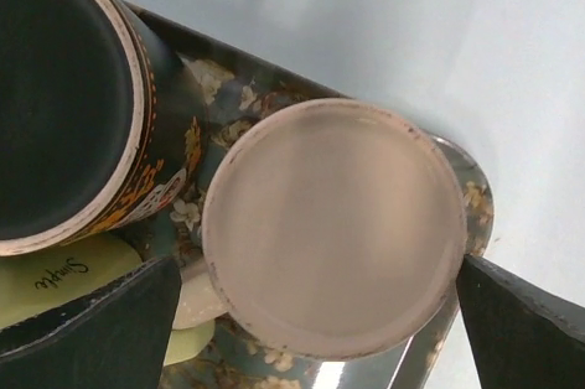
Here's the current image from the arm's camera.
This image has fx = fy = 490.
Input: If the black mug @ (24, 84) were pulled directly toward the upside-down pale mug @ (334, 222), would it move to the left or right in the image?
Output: right
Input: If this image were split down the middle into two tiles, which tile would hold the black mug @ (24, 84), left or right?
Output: left
